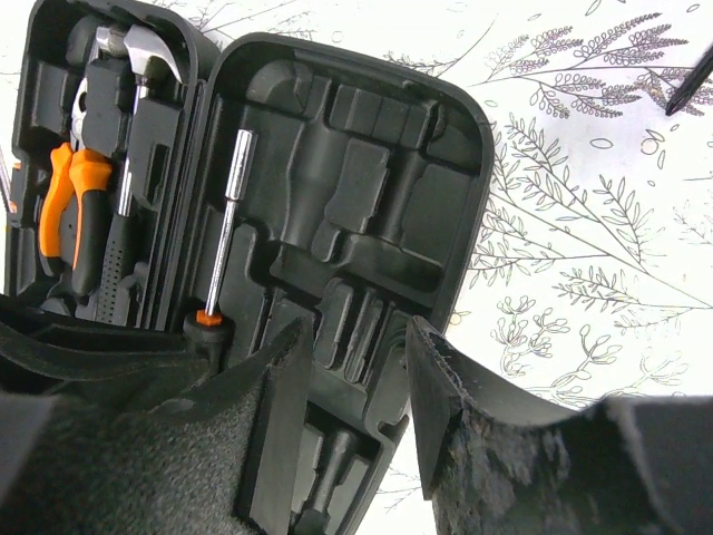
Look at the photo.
Q1. Can you tell me which is farther away, the small hammer located at column 139, row 50 or the spot at pixel column 347, row 255?
A1. the small hammer located at column 139, row 50

Q2. Check: the spot at pixel column 632, row 263 nearer than 27 cm to camera?
A2. yes

Q3. How far off is the spot at pixel column 371, row 475 from whoever took this picture? [centimetres]
A3. 20.1 cm

Q4. At what distance from the camera does the spot at pixel column 519, row 382 appear? [centimetres]
A4. 19.7 cm

